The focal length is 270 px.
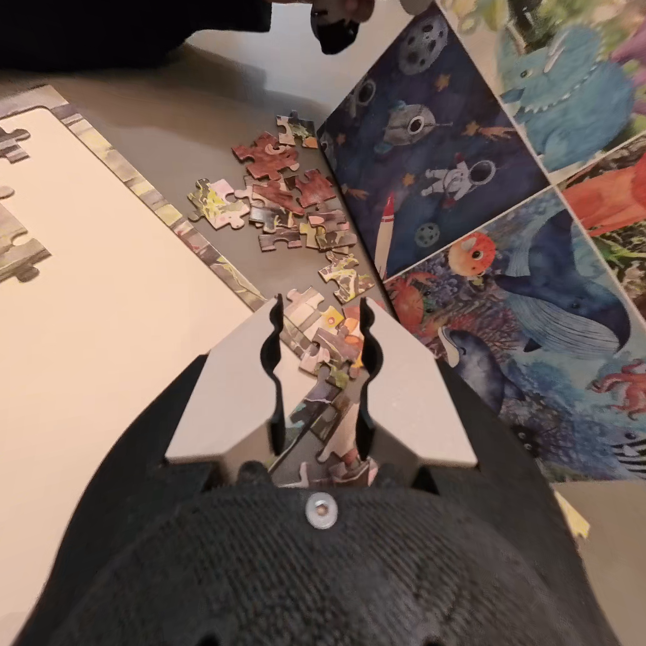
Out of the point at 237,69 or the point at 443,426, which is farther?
the point at 237,69

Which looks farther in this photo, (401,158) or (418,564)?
(401,158)

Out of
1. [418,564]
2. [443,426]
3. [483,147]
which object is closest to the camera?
[418,564]

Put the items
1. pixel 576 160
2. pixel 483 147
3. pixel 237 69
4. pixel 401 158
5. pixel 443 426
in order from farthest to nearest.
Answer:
pixel 237 69 > pixel 401 158 > pixel 483 147 > pixel 576 160 > pixel 443 426

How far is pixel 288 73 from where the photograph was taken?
258 millimetres

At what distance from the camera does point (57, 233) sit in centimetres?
16.6

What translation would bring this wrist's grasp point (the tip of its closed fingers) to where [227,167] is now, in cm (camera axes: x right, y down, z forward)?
(-7.4, -10.7, 5.8)

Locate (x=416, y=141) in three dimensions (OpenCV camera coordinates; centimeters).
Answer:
(6.4, -12.5, 18.6)

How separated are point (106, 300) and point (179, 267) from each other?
45 millimetres

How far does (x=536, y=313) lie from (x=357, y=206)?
14.2 cm

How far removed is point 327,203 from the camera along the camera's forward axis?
0.729 ft

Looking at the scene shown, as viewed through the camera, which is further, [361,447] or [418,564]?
[361,447]

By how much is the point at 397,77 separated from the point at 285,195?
0.113 meters

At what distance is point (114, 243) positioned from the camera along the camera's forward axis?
6.79 inches

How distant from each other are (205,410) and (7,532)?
14.0cm

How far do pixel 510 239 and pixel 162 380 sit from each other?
21.6cm

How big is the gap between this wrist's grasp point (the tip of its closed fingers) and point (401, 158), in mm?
123

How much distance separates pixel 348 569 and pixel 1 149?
0.287 metres

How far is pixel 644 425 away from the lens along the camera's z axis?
12.5 cm

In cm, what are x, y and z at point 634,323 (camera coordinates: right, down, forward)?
(14.7, 0.0, 12.7)

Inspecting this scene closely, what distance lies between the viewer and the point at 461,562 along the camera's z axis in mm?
44

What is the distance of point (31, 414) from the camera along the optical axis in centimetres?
13.7

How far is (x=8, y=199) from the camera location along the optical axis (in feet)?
0.540

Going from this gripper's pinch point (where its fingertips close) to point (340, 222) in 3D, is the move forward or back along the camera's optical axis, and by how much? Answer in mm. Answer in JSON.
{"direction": "forward", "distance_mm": 64}

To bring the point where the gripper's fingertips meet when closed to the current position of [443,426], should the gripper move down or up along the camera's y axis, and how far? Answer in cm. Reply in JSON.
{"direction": "down", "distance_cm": 4.1}

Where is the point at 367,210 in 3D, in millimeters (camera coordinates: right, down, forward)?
(34, -87, 209)

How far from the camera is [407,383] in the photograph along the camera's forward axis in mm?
82
